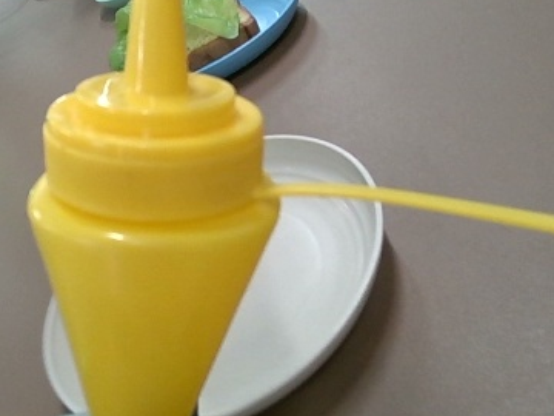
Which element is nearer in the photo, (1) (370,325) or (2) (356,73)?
(1) (370,325)

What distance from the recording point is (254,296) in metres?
0.31

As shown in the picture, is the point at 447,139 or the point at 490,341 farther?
the point at 447,139

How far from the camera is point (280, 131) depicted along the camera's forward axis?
0.42 metres

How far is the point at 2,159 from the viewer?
0.61 meters

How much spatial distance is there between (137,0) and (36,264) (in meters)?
0.38

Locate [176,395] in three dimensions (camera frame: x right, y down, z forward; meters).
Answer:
(-0.018, 0.032, 0.103)

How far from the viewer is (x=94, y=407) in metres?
0.10

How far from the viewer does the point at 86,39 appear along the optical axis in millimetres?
789

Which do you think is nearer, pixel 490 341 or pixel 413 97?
pixel 490 341

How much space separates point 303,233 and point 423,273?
71 millimetres

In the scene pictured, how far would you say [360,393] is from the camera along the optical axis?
257 mm

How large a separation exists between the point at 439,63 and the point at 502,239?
0.16 m

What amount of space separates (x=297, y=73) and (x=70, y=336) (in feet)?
1.32

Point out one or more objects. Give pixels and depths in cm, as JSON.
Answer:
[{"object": "bottle", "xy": [153, 254], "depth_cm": 8.7}]

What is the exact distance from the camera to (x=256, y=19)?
0.54m

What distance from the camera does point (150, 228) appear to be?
0.09 m

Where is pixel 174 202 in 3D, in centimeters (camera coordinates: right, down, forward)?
(-1.5, -0.1, 8.7)
